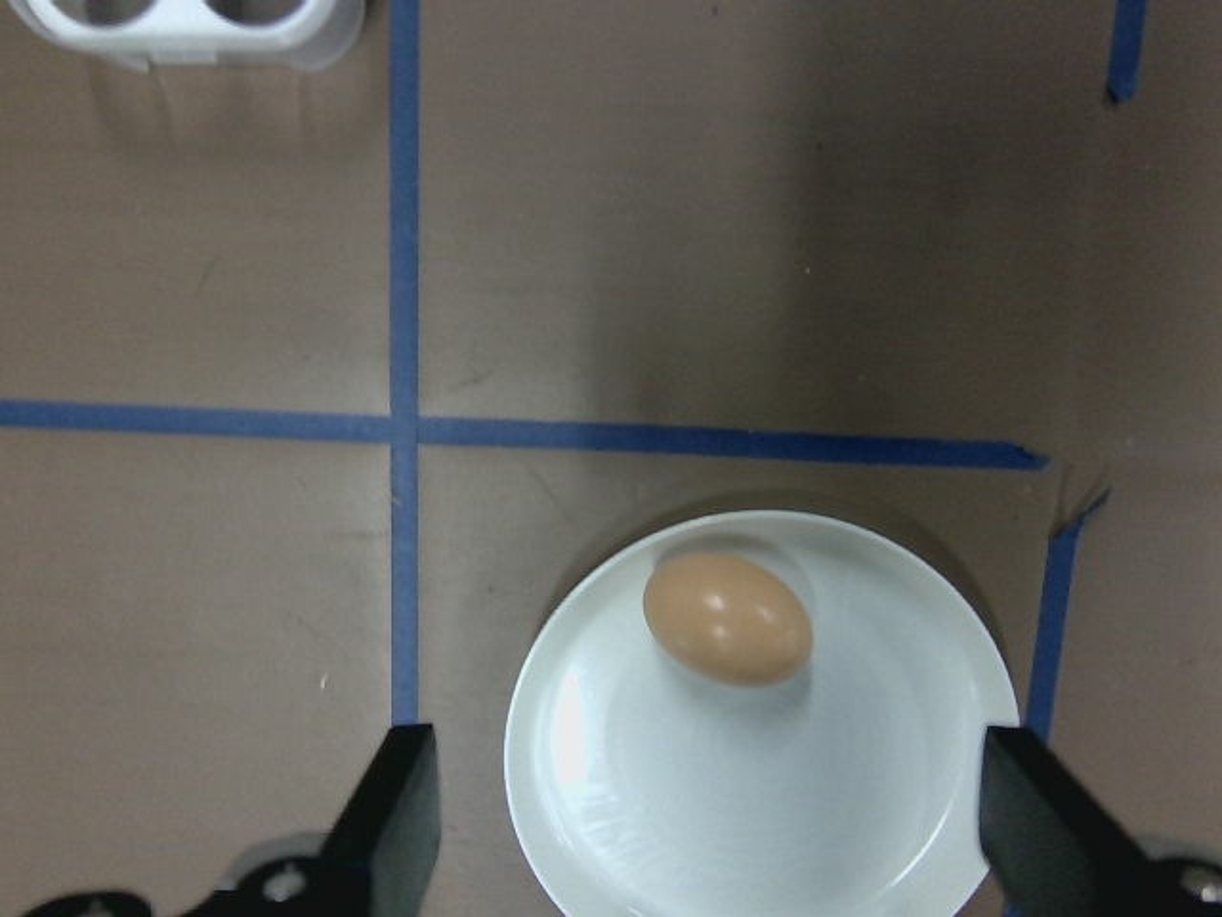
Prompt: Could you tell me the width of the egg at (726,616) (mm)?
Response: To fit around the egg at (726,616), the fingers should spread 62 mm.

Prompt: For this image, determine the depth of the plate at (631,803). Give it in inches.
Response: The z-distance from the camera to the plate at (631,803) is 13.1 in.

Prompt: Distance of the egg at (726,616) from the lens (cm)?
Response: The distance from the camera to the egg at (726,616) is 28.8 cm.

